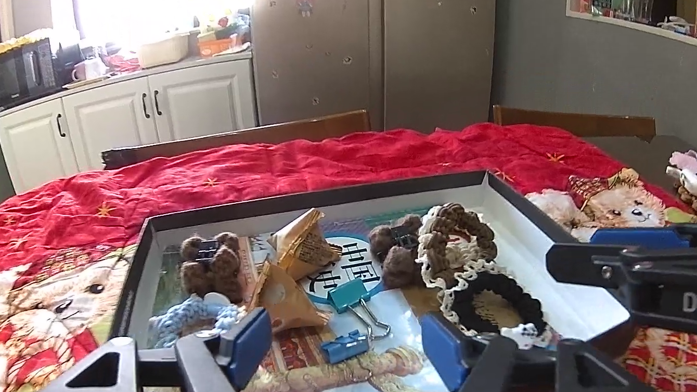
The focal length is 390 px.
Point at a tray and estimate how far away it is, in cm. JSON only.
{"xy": [526, 205], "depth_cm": 31.1}
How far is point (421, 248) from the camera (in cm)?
25.6
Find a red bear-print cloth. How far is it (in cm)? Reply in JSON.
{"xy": [42, 266], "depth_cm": 29.4}
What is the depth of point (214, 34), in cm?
154.1
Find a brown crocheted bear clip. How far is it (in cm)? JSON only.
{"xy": [212, 264], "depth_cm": 24.9}
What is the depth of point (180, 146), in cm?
60.6
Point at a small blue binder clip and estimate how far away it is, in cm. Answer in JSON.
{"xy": [344, 346], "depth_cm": 21.9}
